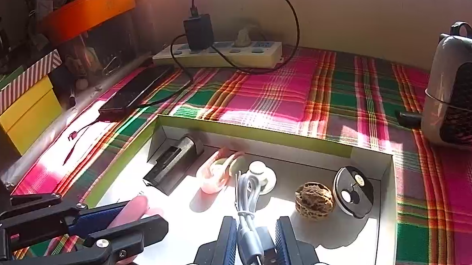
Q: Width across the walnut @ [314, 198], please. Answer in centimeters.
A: 2.9cm.
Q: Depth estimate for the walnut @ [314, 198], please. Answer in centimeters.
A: 16.9cm.
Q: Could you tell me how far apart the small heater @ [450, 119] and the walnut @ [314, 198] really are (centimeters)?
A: 18.4cm.
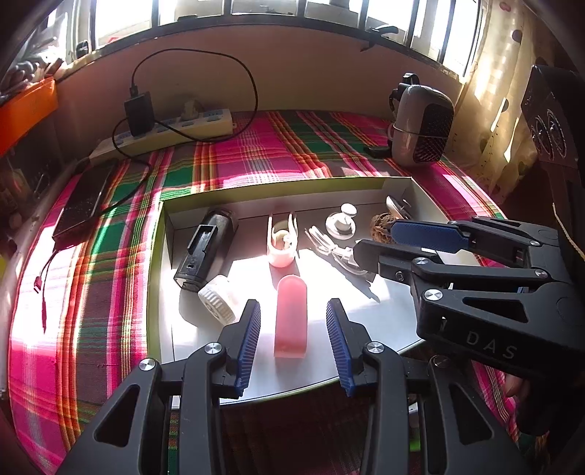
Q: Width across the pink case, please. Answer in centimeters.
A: 1.7cm.
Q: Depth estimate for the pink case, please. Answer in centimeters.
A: 12.4cm.
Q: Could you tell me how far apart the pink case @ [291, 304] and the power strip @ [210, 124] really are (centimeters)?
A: 30.2cm.
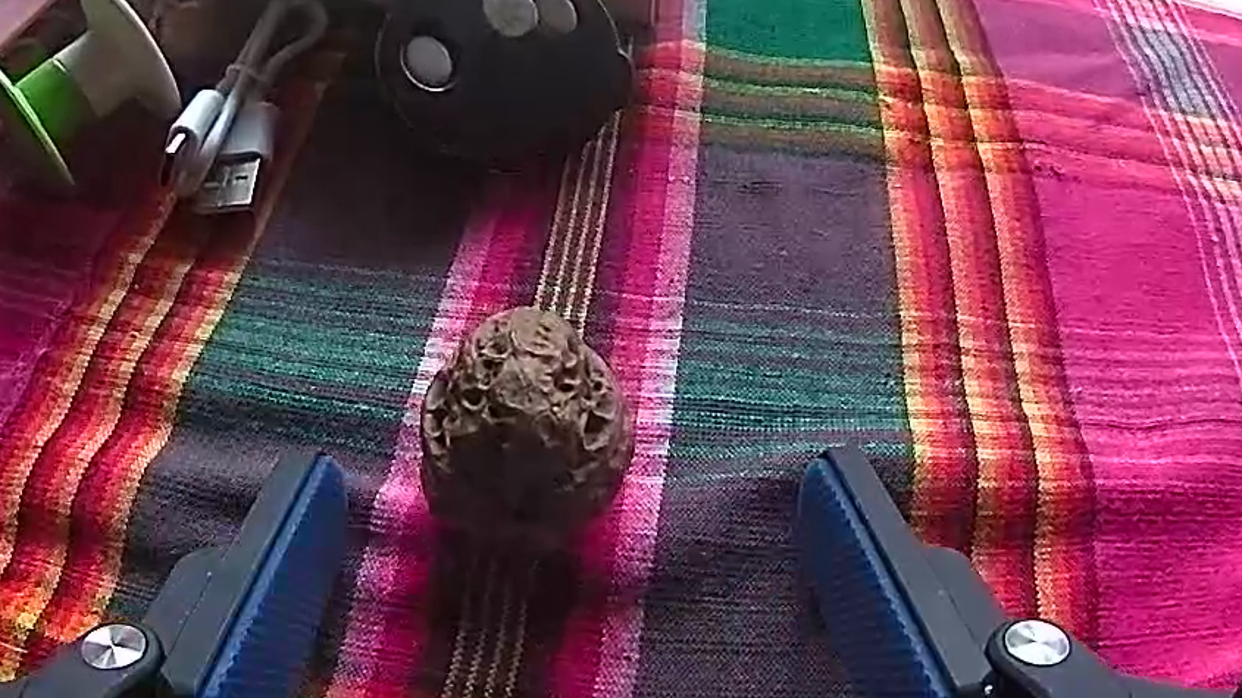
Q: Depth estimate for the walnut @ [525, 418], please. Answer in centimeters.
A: 10.2cm.
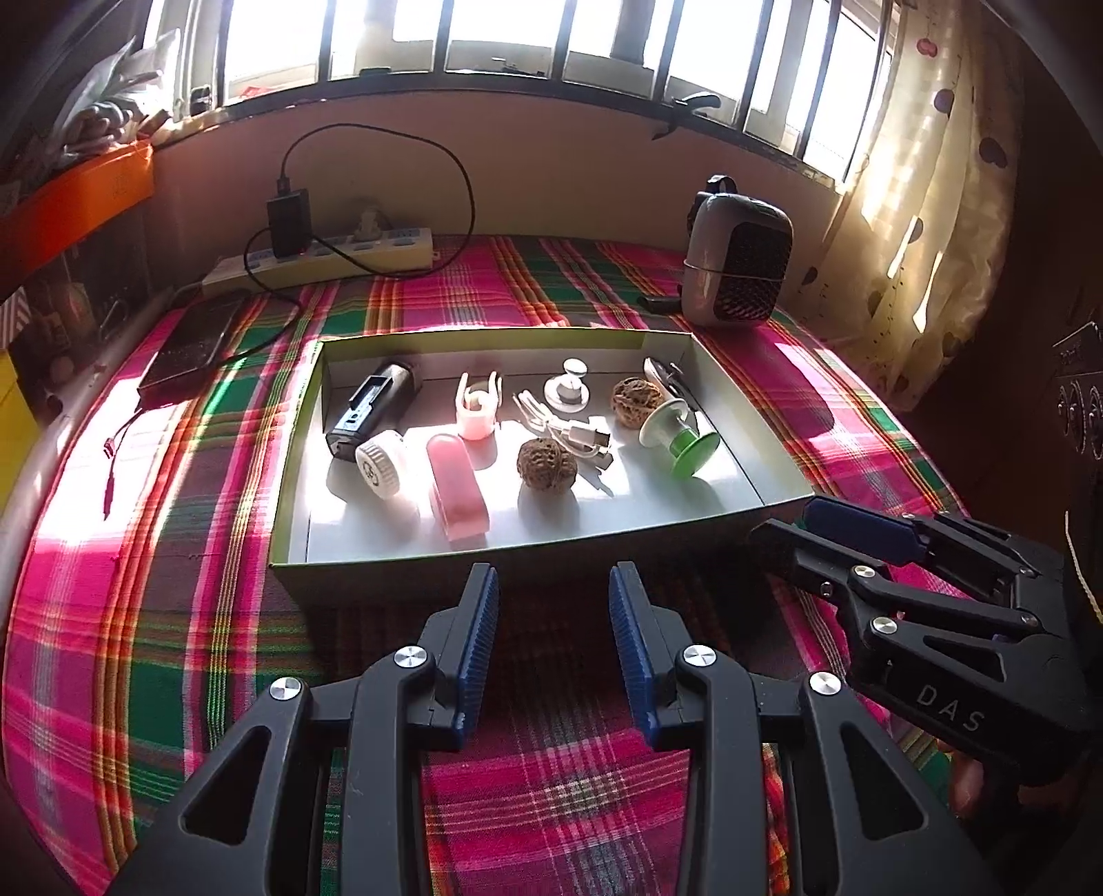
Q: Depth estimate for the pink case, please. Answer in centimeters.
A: 16.8cm.
